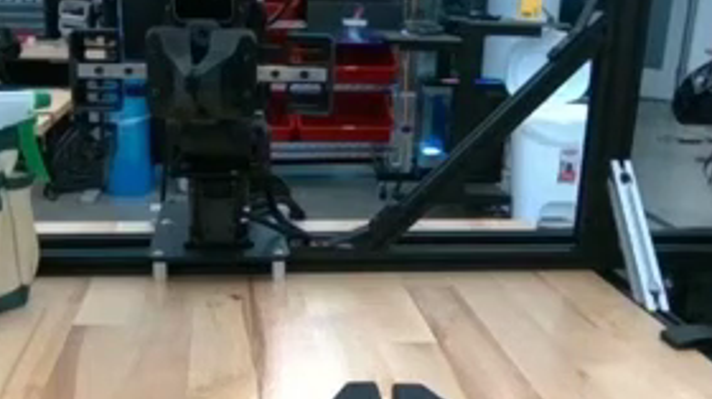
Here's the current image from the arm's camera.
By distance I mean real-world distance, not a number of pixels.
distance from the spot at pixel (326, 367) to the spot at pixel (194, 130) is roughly 26 cm
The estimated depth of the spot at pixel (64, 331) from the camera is 60 cm.
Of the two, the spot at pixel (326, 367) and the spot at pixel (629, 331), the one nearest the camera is the spot at pixel (326, 367).
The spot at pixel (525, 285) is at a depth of 75 cm.
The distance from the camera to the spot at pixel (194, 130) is 71 cm.
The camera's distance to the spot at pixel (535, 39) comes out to 398 cm.
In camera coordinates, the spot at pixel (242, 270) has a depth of 76 cm.
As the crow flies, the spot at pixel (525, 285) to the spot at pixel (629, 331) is 12 cm.
